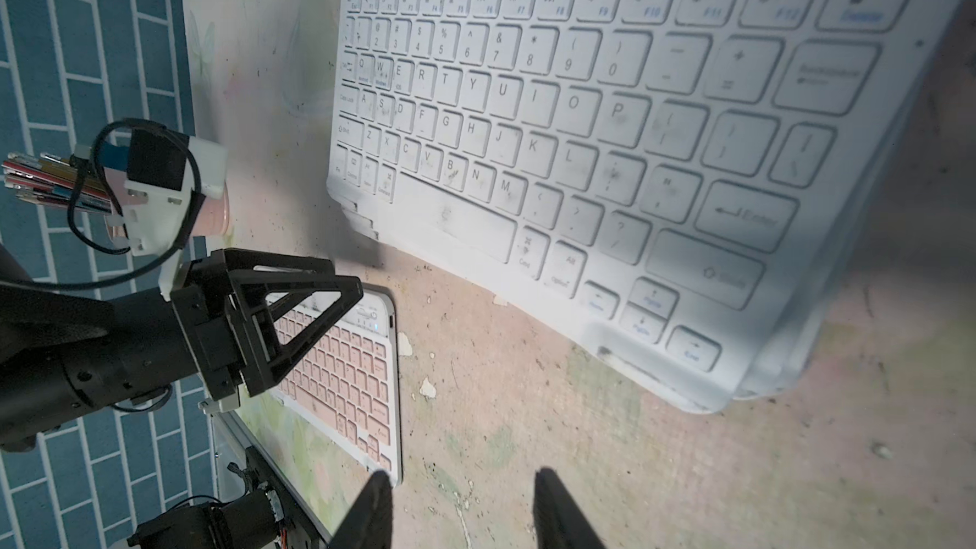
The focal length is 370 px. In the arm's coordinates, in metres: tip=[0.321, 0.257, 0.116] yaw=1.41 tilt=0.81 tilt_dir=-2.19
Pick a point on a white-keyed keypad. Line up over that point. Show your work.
White-keyed keypad: at (576, 130)
Spot straight below the gripper: (611, 368)
Offset right in the picture ~ -0.006 m
Offset up in the picture ~ 0.093 m
Picture right, in the arm's axes = (cos(yaw), sin(yaw)) = (cos(1.41), sin(1.41)) = (0.160, 0.987)
Picture up, in the arm's axes = (-sin(yaw), cos(yaw)) = (-0.987, 0.160)
Move = offset right * picture right + offset up * picture up = -0.006 * (0.160, 0.987) + 0.093 * (-0.987, 0.160) = (-0.093, 0.009) m
Goal = tip + move = (0.321, 0.257) + (-0.093, 0.009) = (0.228, 0.266) m
Length of the move = sqrt((-0.093)**2 + 0.009**2) = 0.093 m
Lined up before the move (within 0.02 m)? 0.093 >= 0.02, so no
